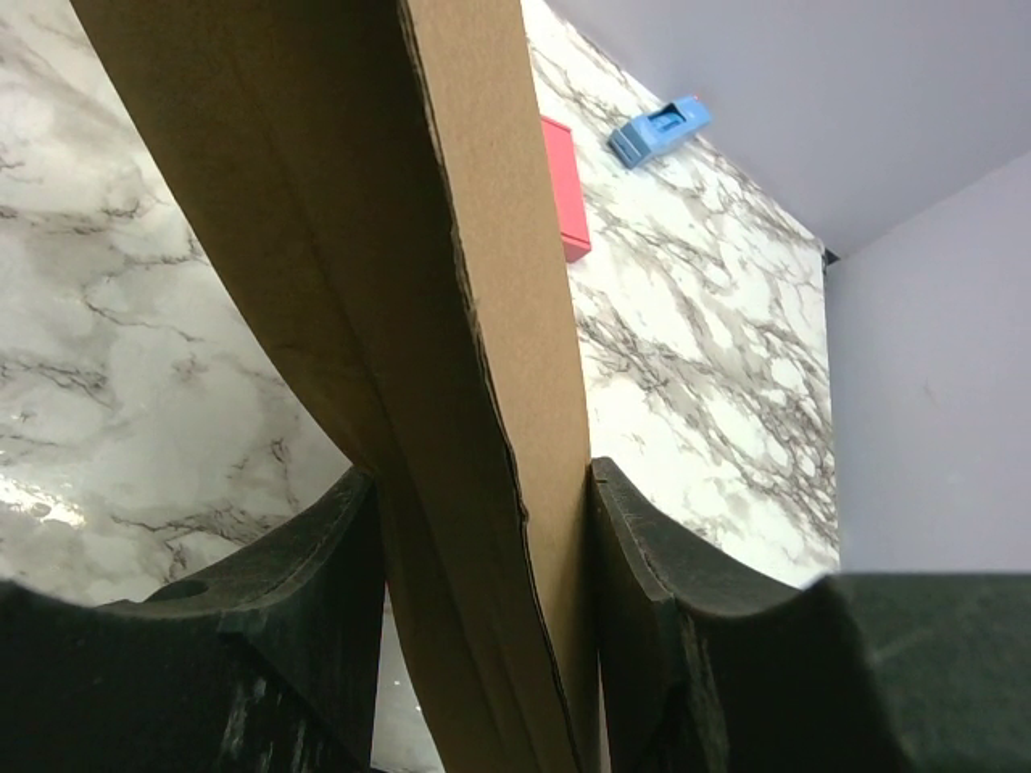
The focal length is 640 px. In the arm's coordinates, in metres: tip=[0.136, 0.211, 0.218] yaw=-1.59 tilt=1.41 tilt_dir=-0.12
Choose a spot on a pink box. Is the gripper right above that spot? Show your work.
Pink box: pixel (567, 189)
Spot straight below the gripper: (494, 473)
Gap right in the image ≈ 0.162 m
Gap up in the image ≈ 0.339 m
Image right, in the arm's axes = (cos(yaw), sin(yaw)) = (cos(-1.59), sin(-1.59)) = (-0.019, -1.000)
Image up, in the arm's axes = (-sin(yaw), cos(yaw)) = (1.000, -0.019)
Move = gap right · image right + gap up · image up = 0.162 · (-0.019, -1.000) + 0.339 · (1.000, -0.019) = (0.336, -0.168) m
New position = tip + move = (0.136, 0.211) + (0.336, -0.168) = (0.472, 0.043) m
Length of the move = √(0.336² + (-0.168)²) = 0.376 m
Lined up (within 0.02 m)? 0.376 ≥ 0.02, so no
